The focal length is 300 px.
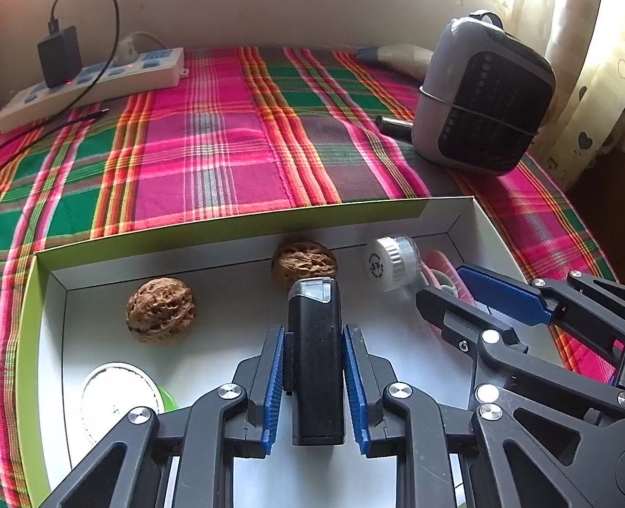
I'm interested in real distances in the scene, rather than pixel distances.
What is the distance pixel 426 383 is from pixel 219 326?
0.10 m

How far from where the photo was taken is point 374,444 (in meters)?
0.07

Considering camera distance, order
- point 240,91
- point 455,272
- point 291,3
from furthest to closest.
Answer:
point 291,3 > point 240,91 > point 455,272

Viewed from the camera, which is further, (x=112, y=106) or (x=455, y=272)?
(x=112, y=106)

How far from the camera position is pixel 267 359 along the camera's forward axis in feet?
0.31

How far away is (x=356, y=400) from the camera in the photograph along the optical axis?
0.263ft

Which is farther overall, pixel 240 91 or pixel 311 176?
pixel 240 91

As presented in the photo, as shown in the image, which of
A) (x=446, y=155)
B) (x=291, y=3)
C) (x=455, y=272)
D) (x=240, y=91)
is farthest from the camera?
(x=291, y=3)

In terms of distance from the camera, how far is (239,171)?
0.625 ft

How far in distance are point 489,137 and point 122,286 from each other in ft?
0.90

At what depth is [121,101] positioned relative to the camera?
22.9cm

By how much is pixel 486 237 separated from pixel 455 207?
2.6cm

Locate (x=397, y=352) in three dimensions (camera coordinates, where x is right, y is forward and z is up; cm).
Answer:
(4.1, 13.6, -4.8)

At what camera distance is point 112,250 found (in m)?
0.11

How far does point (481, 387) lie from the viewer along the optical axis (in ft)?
0.26

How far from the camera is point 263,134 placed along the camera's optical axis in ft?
0.72

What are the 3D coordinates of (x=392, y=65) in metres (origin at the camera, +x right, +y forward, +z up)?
(0.115, 0.359, 0.272)

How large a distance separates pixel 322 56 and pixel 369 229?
1.127 feet

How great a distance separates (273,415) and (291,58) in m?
0.41

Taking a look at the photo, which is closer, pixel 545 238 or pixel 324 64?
pixel 545 238

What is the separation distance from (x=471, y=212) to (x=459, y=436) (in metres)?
0.14

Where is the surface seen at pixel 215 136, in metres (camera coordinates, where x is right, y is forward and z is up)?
(-0.075, 0.210, 0.091)

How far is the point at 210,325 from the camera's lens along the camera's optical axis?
128 millimetres
